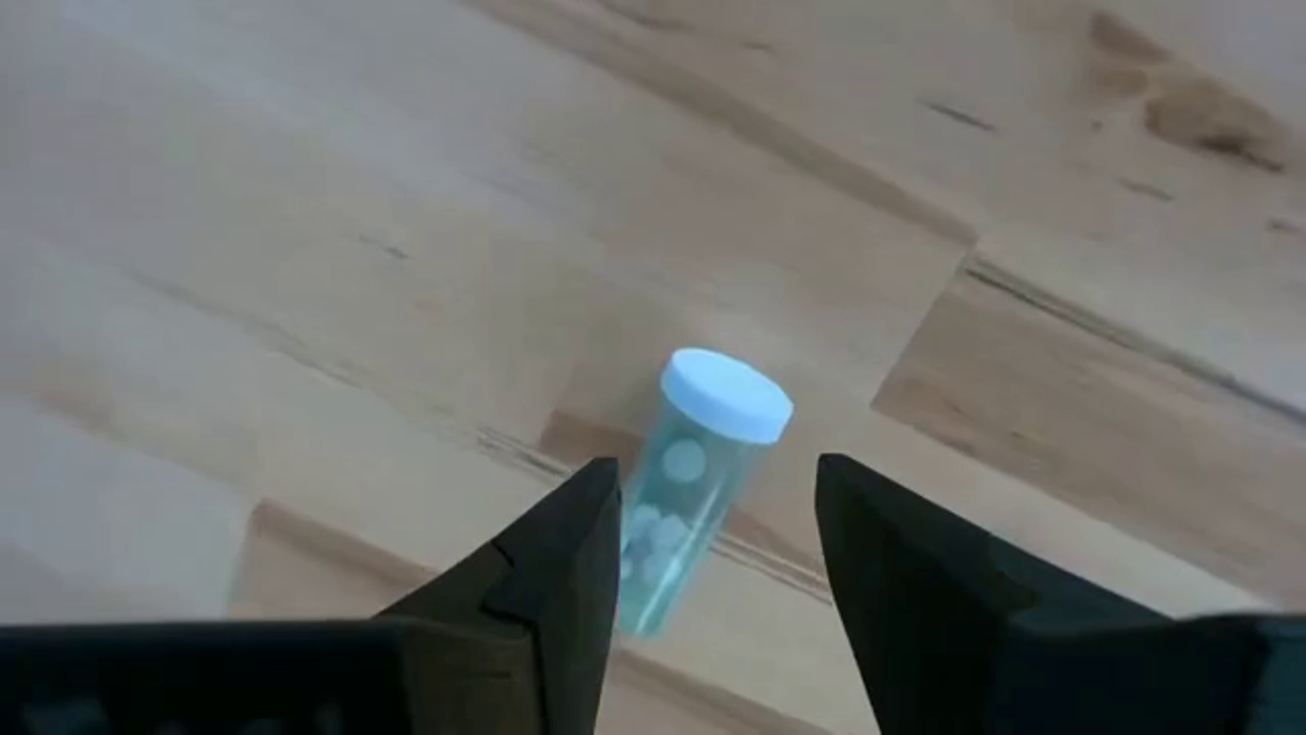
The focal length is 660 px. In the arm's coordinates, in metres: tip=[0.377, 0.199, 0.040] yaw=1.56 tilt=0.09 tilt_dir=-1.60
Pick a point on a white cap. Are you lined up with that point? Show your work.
White cap: at (723, 395)
Spot straight below the gripper: (729, 399)
Offset right in the image: about -0.001 m
Offset up in the image: about 0.001 m
Image right, in the arm's axes = (cos(yaw), sin(yaw)) = (cos(1.56), sin(1.56)) = (0.011, 1.000)
Image up, in the arm's axes = (-sin(yaw), cos(yaw)) = (-1.000, 0.011)
Move = offset right * image right + offset up * image up = -0.001 * (0.011, 1.000) + 0.001 * (-1.000, 0.011) = (-0.001, -0.001) m
New position = tip + move = (0.377, 0.199) + (-0.001, -0.001) = (0.376, 0.198) m
Distance to move = sqrt((-0.001)^2 + (-0.001)^2) = 0.001 m
Lined up (within 0.02 m)? 0.001 < 0.02, so yes
